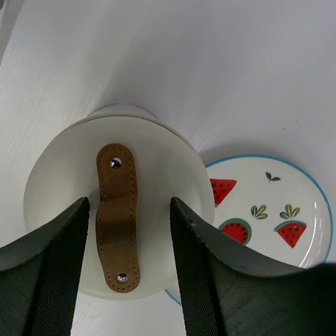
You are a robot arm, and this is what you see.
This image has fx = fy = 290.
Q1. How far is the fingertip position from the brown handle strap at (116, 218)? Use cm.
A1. About 1.2 centimeters straight-line.

